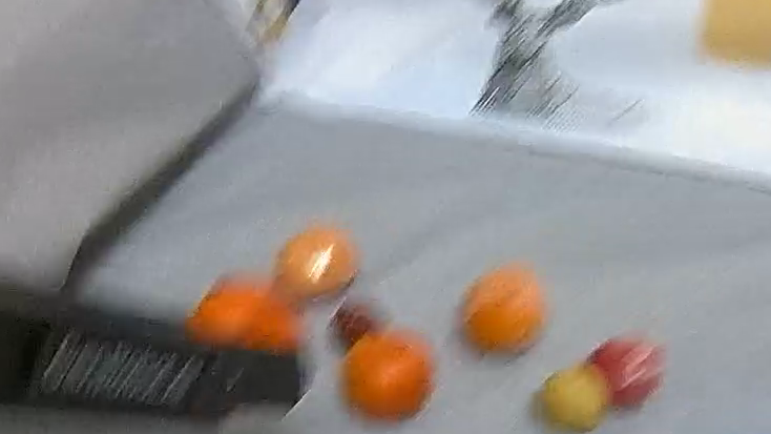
From which side of the photo should a sideways-moving cover start so that the red fruit near (629, 360) stays visible longer than the orange near (501, 304), left or right? left
Suppose the red fruit near (629, 360) and a cup placed at the exact middle of the image trade positions. Which way does the cup travel, right or left? right
